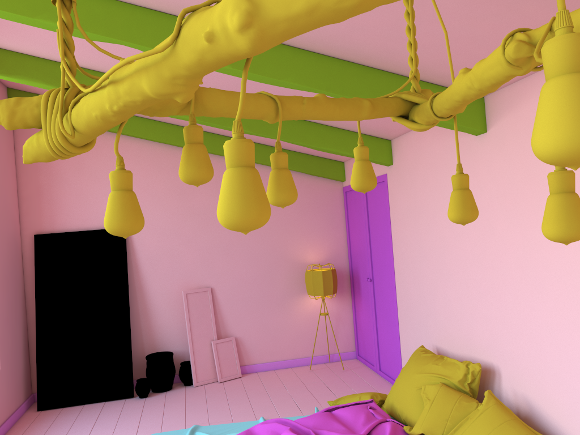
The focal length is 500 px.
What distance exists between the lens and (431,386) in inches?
161

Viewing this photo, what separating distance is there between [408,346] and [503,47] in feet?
16.1

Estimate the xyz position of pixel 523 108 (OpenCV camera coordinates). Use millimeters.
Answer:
(1625, -799, 3493)

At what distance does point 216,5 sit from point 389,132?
15.6 feet

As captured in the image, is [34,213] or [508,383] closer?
[508,383]

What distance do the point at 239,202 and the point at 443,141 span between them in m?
4.04

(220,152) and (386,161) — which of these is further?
(220,152)

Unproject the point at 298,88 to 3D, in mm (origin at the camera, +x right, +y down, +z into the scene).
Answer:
(65, -993, 3703)

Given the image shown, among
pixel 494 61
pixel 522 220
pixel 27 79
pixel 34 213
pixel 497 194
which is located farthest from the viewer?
pixel 34 213

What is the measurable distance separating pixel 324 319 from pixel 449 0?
17.8 feet

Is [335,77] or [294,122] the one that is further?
[294,122]

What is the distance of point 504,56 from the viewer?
46.2 inches

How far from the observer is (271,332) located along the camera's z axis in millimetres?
7270

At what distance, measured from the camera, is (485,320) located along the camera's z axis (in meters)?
4.13

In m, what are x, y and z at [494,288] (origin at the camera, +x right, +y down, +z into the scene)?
(1.62, 0.51, 3.98)

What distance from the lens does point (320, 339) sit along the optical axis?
292 inches

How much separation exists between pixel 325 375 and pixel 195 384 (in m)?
1.75

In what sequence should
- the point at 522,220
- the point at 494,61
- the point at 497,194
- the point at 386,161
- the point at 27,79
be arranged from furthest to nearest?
the point at 386,161 → the point at 27,79 → the point at 497,194 → the point at 522,220 → the point at 494,61

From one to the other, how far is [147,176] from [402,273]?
3.70 meters

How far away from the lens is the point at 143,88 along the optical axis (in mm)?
1052

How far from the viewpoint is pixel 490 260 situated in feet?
13.1

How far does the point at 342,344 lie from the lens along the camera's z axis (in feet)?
24.5

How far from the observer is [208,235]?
7124 mm
